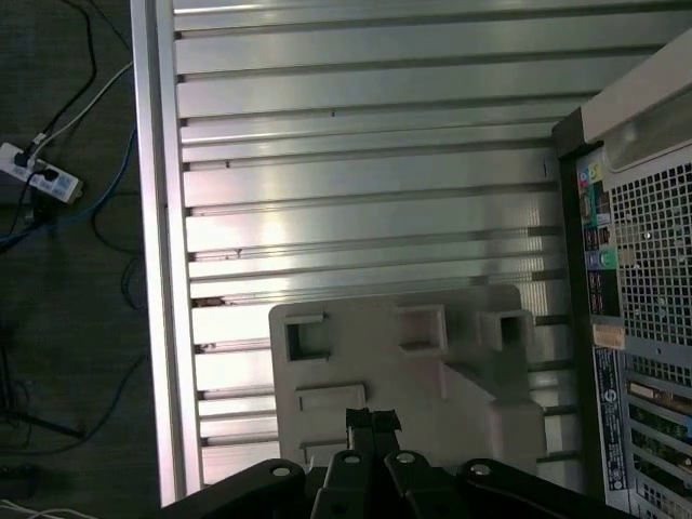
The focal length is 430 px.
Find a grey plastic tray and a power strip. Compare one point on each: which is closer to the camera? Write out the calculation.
Grey plastic tray: at (433, 378), depth ≈ 36.4 cm
Power strip: at (42, 178), depth ≈ 116.0 cm
Compare the depths: 36.4 < 116.0
Closer: grey plastic tray
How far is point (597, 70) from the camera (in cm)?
38.3
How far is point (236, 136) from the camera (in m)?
0.38
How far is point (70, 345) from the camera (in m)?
1.18
